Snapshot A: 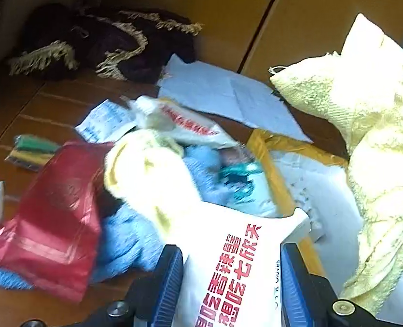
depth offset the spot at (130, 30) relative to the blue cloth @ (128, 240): 0.27 m
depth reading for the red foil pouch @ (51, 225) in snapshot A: 0.18 m
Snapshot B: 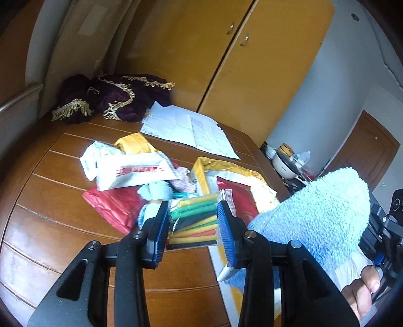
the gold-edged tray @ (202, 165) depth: 0.26 m
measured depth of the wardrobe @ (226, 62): 0.51 m
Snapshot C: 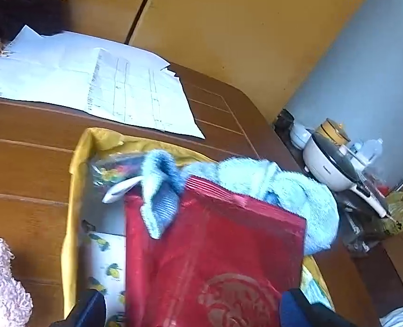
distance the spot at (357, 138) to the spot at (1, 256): 1.92 m
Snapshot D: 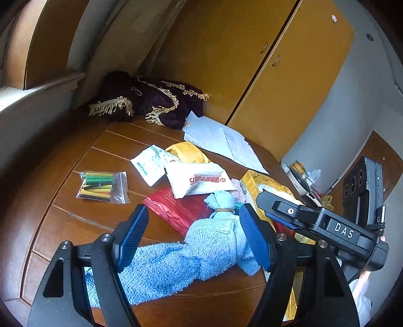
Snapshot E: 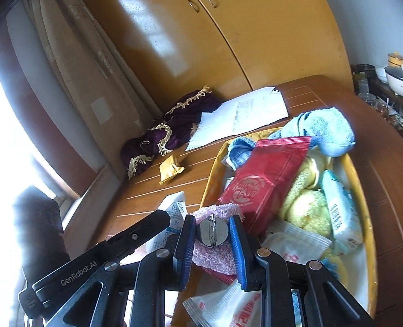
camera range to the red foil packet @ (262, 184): 0.16 m
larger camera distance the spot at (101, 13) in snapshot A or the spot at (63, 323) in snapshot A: the spot at (101, 13) in snapshot A
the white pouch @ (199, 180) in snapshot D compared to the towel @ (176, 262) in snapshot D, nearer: the towel
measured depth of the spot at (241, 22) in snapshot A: 0.68 m
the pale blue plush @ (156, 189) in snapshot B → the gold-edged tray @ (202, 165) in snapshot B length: 0.10 m
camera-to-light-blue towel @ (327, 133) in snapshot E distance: 0.17 m
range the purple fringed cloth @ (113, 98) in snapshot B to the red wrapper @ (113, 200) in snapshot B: 0.29 m
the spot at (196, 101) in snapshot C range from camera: 0.46 m
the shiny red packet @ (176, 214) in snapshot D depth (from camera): 0.19 m
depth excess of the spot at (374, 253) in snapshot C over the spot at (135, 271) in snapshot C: 1.95 m
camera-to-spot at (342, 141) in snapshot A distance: 0.67 m
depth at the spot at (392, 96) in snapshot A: 0.12 m
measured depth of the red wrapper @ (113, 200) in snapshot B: 0.18 m
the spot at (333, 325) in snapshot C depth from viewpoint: 0.08 m
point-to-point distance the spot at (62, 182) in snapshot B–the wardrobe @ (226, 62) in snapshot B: 0.64 m
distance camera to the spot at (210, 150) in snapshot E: 0.42 m
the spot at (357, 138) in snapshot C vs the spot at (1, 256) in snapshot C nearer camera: the spot at (1, 256) in snapshot C
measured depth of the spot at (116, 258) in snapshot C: 0.15 m
